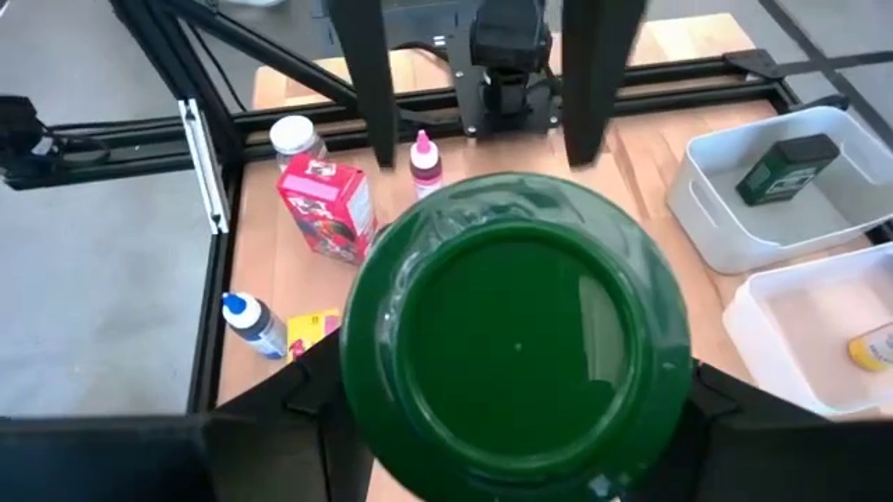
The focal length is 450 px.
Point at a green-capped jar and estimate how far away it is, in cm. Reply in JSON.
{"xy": [516, 347], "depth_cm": 6.0}
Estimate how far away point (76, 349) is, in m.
1.36
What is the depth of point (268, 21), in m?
2.02
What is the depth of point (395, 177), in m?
0.57
